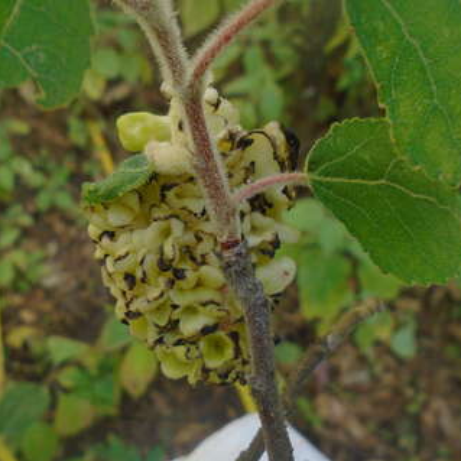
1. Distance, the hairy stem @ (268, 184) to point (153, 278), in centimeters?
3
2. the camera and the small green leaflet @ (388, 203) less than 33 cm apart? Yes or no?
Yes
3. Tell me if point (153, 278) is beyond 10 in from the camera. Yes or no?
No
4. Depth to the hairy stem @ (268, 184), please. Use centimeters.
21
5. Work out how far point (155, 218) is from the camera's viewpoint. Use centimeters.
21
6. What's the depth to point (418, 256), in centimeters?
21
